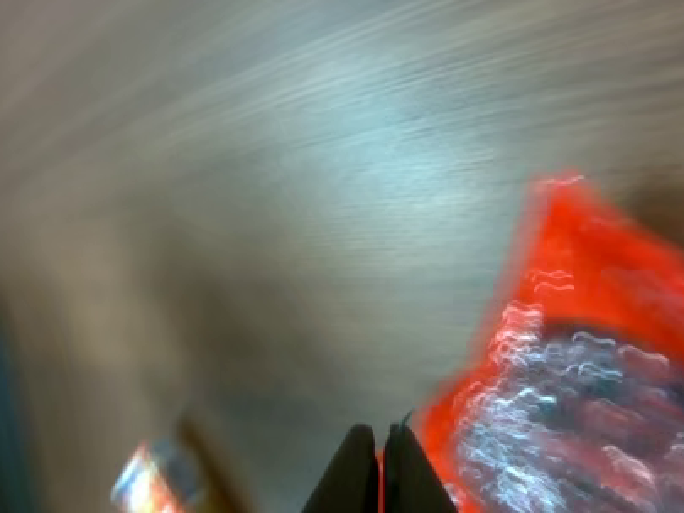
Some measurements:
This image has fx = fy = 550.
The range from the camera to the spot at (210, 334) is 30 cm.
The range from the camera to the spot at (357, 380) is 24 cm.
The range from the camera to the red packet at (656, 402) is 15 cm.
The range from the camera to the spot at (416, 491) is 7 cm.
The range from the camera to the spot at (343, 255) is 23 cm.
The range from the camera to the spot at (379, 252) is 22 cm.
